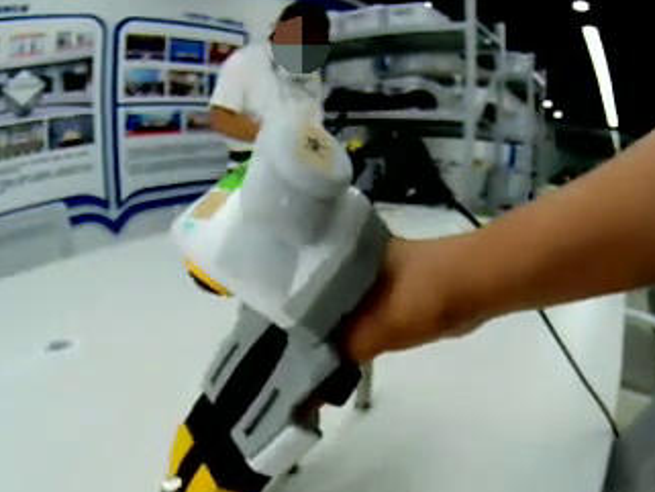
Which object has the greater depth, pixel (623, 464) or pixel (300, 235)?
pixel (623, 464)
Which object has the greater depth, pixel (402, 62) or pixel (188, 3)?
pixel (402, 62)
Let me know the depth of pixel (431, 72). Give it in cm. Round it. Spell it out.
three hundred one centimetres
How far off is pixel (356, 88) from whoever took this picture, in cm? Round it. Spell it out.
two hundred seventy-three centimetres
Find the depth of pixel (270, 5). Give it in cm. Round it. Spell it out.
two hundred eighty-nine centimetres
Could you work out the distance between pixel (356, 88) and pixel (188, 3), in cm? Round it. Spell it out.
one hundred twenty-three centimetres
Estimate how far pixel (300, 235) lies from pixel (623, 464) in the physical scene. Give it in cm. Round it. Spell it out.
thirty-four centimetres
